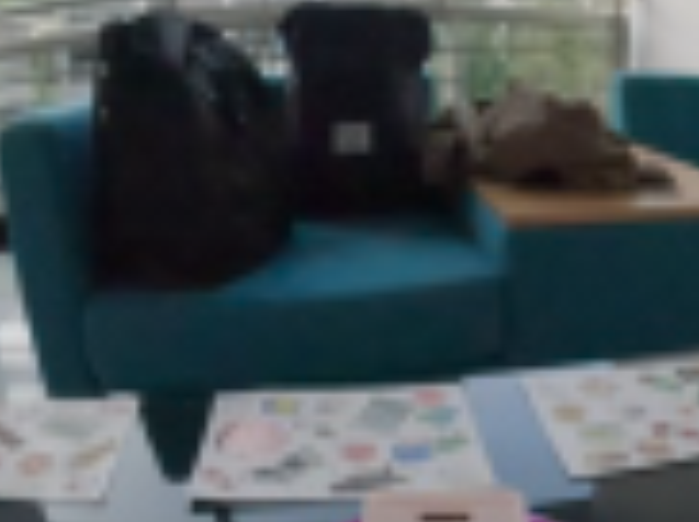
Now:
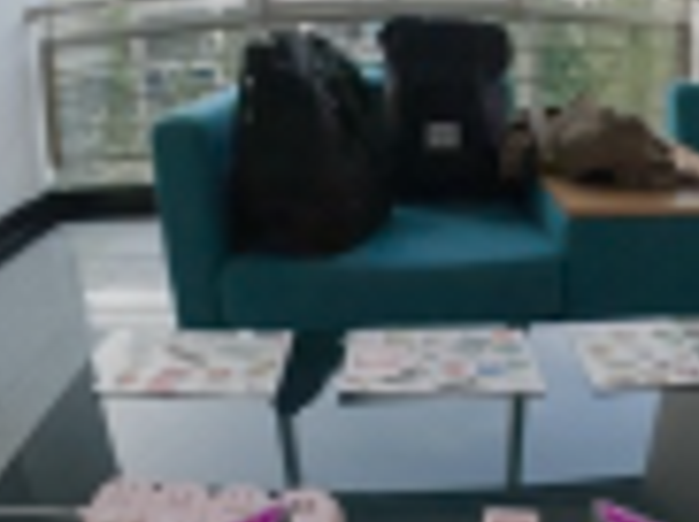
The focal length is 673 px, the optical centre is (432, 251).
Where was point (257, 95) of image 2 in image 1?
[113, 88]
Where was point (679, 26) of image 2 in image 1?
[615, 22]
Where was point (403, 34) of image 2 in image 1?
[305, 20]
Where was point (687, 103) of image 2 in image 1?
[634, 96]
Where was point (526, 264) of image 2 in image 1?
[457, 289]
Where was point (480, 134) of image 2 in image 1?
[397, 135]
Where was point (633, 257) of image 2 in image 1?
[591, 274]
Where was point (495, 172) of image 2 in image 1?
[416, 178]
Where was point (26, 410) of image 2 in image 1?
out of view
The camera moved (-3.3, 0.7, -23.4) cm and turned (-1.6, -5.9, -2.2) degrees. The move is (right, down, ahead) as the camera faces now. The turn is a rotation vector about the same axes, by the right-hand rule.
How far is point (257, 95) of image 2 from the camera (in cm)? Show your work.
Match in image 1: (113, 88)
Lens distortion: too large to triangulate
Estimated depth ≈ 104.8 cm
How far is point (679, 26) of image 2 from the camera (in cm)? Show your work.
Match in image 1: (615, 22)
Lens distortion: too large to triangulate
Estimated depth ≈ 301.5 cm
